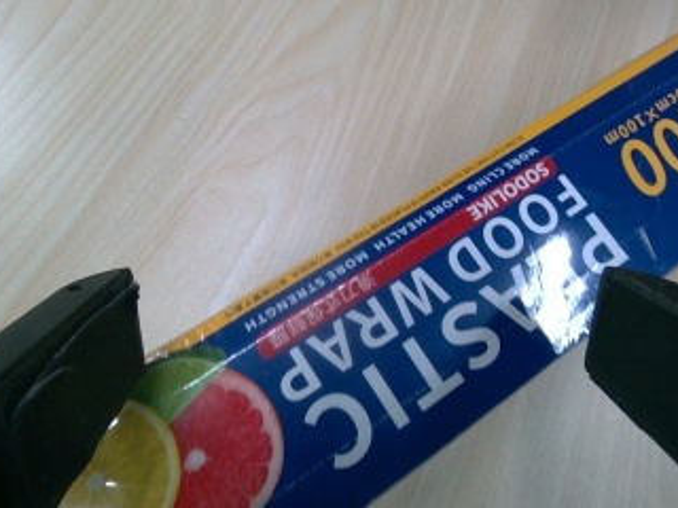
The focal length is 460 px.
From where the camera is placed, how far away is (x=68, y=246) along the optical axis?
0.16 metres

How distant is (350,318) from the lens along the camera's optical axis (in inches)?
3.91

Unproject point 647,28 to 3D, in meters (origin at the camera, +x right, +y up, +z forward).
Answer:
(0.146, 0.107, 0.224)

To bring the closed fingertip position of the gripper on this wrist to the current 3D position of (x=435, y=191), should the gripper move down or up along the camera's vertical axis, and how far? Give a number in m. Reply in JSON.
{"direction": "up", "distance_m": 0.023}

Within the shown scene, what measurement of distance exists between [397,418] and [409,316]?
0.070 feet

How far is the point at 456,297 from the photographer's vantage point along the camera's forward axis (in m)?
0.10

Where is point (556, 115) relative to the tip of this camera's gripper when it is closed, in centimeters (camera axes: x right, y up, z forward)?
(5.4, 4.5, 1.3)

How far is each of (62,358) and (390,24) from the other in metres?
0.20

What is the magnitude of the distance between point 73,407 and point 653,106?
0.15 m

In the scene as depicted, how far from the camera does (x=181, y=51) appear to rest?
0.633ft

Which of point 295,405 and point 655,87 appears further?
point 655,87

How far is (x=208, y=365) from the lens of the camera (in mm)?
93

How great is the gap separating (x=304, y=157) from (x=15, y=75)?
124mm

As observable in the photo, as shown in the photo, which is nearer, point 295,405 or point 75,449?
point 75,449

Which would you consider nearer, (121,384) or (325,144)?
(121,384)

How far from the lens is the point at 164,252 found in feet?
0.52

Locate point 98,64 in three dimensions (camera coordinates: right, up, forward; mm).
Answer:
(-101, 79, 187)

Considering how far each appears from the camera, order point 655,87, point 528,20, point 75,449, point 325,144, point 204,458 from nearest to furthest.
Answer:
1. point 75,449
2. point 204,458
3. point 655,87
4. point 325,144
5. point 528,20

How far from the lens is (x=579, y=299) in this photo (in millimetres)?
108

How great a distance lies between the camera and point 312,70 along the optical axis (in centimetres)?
19.5

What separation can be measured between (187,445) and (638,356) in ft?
0.27

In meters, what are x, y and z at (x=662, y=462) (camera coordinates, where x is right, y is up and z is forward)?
(0.103, -0.067, 0.151)

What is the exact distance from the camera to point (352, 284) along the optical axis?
0.333 ft

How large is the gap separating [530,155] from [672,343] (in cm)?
6.1

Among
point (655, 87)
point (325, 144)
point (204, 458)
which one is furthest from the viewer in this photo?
point (325, 144)

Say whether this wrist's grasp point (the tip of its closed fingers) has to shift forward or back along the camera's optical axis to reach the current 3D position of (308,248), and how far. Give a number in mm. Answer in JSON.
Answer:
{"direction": "forward", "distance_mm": 51}

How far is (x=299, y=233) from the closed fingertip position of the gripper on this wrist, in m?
0.06
